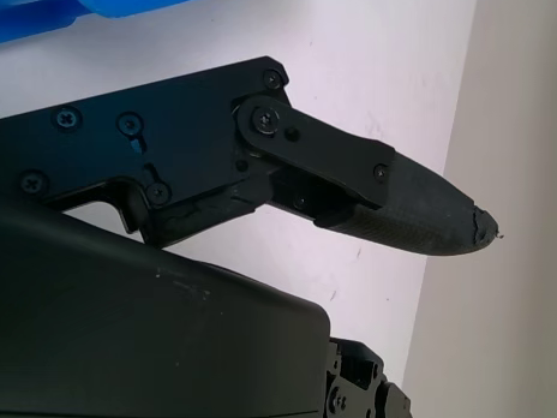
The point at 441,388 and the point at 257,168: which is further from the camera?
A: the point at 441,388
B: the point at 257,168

A

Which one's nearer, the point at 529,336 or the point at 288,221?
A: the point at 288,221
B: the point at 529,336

A

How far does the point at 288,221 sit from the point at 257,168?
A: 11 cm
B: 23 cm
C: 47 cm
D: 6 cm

B

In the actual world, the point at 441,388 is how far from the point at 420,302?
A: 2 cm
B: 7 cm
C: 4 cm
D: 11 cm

D

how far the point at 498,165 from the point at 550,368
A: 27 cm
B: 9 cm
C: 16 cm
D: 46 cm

A

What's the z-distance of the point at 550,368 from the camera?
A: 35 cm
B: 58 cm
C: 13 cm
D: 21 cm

B

